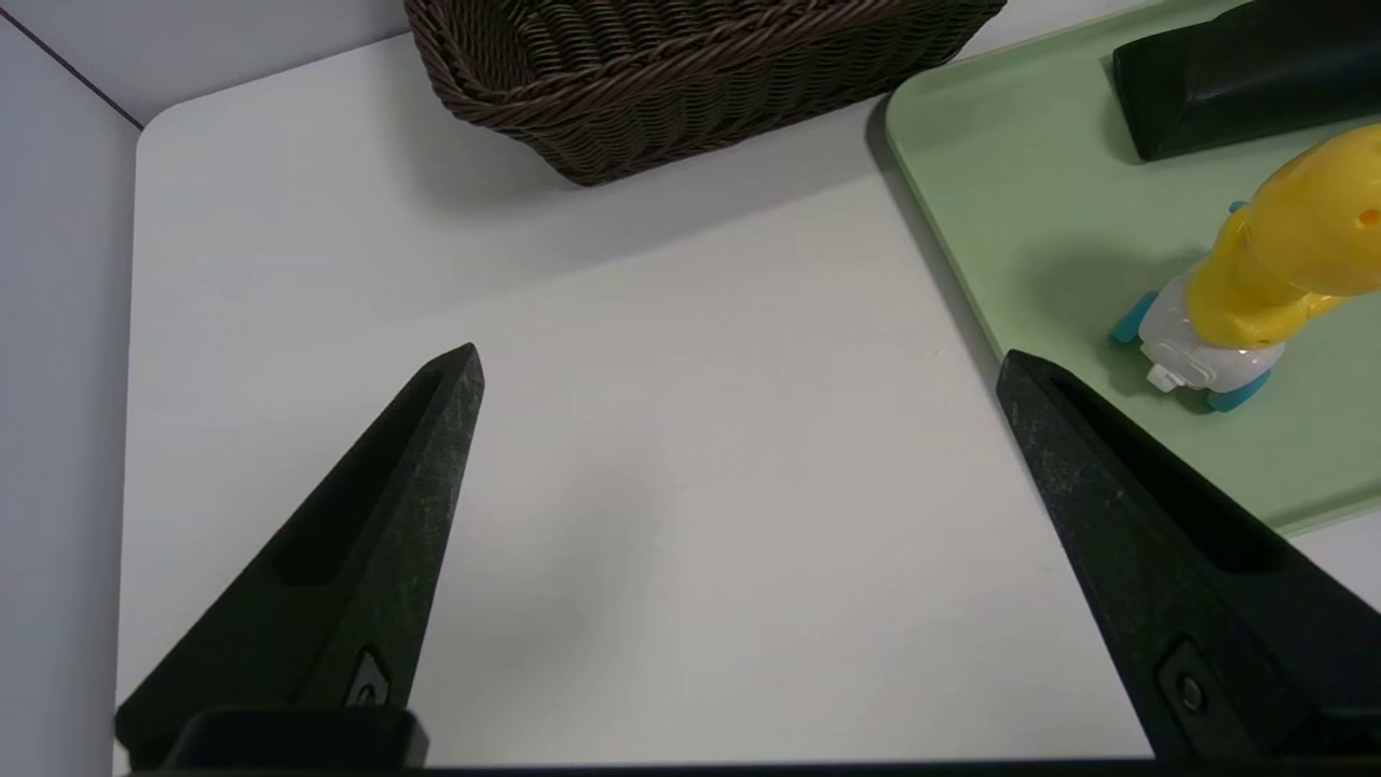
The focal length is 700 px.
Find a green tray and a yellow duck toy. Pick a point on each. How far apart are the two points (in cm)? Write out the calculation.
Green tray: at (1071, 225), depth ≈ 33.9 cm
Yellow duck toy: at (1291, 260), depth ≈ 22.8 cm
Difference across the image ≈ 4.0 cm
Depth difference = 33.9 - 22.8 = 11.1 cm
Straight-line distance = √(difference across the image² + depth difference²) = √(4.0² + 11.1²) = 11.8 cm
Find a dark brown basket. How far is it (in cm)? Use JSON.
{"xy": [626, 84], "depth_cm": 28.1}
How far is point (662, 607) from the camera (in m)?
0.298
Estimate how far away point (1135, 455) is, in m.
0.094
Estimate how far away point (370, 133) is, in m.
0.420
